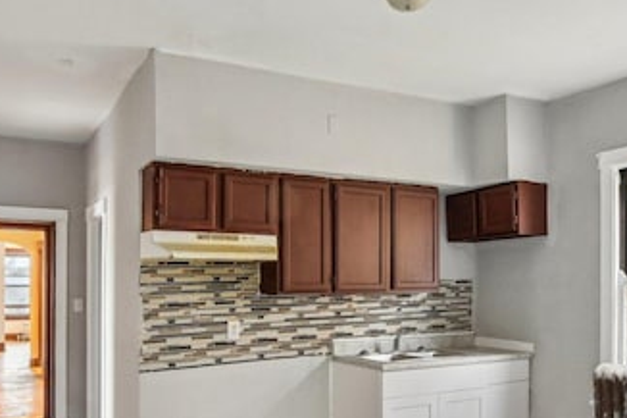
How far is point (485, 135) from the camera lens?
4691 mm

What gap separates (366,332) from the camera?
454 centimetres

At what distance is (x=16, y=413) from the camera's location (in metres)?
6.73

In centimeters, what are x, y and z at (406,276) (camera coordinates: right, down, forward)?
(66, 48, 451)

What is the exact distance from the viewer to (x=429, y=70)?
405cm

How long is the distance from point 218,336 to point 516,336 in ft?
7.37

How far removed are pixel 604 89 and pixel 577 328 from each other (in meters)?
1.59

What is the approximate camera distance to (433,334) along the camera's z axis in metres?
4.86

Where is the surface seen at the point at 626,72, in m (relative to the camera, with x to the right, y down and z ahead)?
(1.94, -0.83, 4.04)

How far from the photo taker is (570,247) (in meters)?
4.40

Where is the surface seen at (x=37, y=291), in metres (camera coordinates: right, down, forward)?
(-3.93, 1.21, 9.33)

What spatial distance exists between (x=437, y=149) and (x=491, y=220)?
0.64m

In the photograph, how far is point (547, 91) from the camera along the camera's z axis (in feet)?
14.7

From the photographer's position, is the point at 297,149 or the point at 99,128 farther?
the point at 99,128

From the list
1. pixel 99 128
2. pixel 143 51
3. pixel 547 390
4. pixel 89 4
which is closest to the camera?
pixel 89 4

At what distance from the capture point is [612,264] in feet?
13.4

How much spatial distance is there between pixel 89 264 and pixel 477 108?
3.42 m

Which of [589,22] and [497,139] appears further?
[497,139]

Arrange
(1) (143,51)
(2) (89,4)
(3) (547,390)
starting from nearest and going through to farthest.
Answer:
(2) (89,4), (1) (143,51), (3) (547,390)

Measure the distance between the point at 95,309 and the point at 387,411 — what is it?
2.87 meters

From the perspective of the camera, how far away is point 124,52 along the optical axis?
3.79 meters

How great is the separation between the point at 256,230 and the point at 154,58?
3.62 feet

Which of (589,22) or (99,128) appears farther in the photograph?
(99,128)
